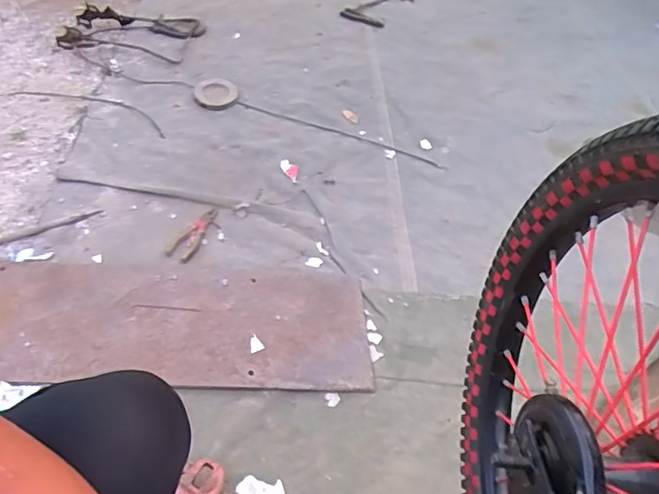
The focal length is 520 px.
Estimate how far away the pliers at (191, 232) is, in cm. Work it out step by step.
Edges: (215, 208), (167, 256)
True size parallel to the image plane ~ 14.8 cm
Size in the image = sqrt((215 - 167)**2 + (256 - 208)**2) = 68 px
Depth = focal length * true size / size in the image = 520 * 14.8 / 68 = 113.2 cm
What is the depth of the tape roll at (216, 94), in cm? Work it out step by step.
Edges: (192, 94), (239, 94)
True size parallel to the image plane ~ 13.3 cm
Size in the image = 239 - 192 = 47 px
Depth = focal length * true size / size in the image = 520 * 13.3 / 47 = 147.1 cm
